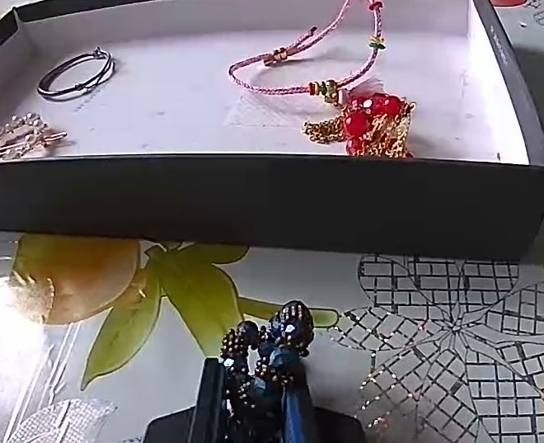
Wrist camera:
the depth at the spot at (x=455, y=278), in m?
It's 0.157 m away.
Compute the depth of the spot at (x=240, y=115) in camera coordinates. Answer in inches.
I'd say 9.0 in.
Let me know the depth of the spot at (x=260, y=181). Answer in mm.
About 151 mm from the camera.
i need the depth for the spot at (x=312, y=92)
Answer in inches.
Roughly 8.5 in.
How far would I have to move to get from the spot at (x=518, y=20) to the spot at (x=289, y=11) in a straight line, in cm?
approx 14.7 cm
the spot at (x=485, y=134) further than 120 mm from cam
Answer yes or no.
Yes
